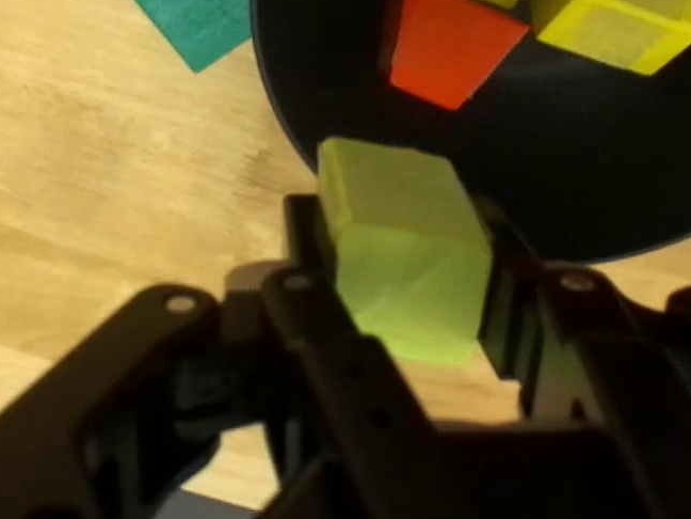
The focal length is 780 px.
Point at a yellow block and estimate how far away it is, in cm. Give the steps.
Location: (406, 255)
Endpoints: (333, 252), (493, 252)
Apparent size = 493 − 333 = 160 px
Physical size ≈ 2.9 cm
Distance = focal length × physical size / apparent size = 780 × 2.9 / 160 = 14.1 cm
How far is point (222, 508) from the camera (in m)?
0.44
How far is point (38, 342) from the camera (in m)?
0.39
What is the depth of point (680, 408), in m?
0.09
